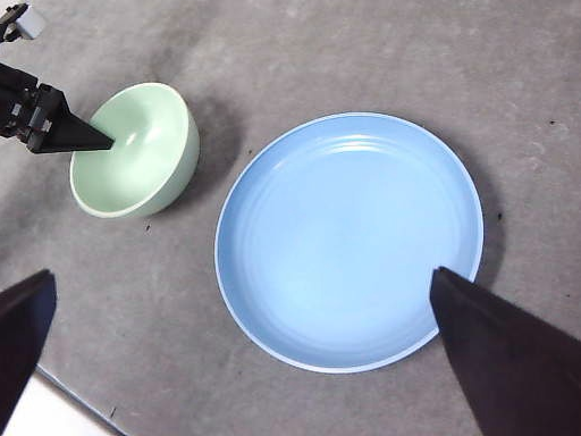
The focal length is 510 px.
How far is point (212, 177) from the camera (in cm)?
48.0
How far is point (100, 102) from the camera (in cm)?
61.2
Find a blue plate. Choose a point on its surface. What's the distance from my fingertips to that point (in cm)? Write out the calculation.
Where the fingertips would meet: at (246, 284), depth: about 12.3 cm
Blue plate: at (340, 219), depth: about 40.1 cm
Forward = object depth - fingertip depth = 40.1 - 12.3 = 27.8 cm
Right of the fingertips: about 7.6 cm
Down from the fingertips: about 1.6 cm
Total distance = sqrt(forward^2 + right^2 + down^2) = sqrt(27.8^2 + 7.6^2 + 1.6^2) = 28.9 cm
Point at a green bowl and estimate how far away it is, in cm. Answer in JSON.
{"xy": [132, 179], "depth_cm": 50.9}
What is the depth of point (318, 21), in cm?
51.9
